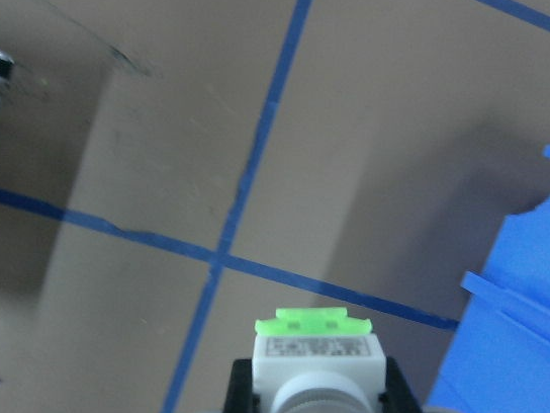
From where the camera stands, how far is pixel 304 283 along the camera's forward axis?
0.373 m

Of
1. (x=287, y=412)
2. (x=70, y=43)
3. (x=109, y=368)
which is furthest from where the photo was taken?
(x=109, y=368)

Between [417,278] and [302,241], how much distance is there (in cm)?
10.2

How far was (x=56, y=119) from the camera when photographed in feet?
1.071

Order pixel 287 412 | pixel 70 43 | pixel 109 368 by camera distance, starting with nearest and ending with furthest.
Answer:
pixel 287 412 → pixel 70 43 → pixel 109 368

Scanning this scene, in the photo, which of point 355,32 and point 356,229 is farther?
point 356,229

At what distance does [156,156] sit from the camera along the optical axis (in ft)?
1.108

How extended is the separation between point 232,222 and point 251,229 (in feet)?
0.053

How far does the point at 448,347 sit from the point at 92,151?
0.327 metres

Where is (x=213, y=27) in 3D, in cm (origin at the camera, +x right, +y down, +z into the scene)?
(-4.2, -12.4, 32.6)

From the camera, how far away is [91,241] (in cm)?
34.1

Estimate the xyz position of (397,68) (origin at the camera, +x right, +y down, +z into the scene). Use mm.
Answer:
(93, -104, 353)

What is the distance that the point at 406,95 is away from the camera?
1.175ft

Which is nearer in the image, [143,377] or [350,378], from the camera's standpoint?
[350,378]

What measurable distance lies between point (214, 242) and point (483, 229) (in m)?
0.220

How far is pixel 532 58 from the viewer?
358 millimetres

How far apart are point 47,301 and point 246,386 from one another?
262 millimetres

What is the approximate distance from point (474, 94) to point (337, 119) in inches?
4.39

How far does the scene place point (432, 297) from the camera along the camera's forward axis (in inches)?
15.29

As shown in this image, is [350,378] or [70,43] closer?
[350,378]

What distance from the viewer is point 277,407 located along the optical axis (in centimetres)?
13.1

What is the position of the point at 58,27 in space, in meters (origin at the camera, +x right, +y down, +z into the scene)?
(-0.145, -0.119, 0.315)

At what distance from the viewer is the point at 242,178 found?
35.1 cm
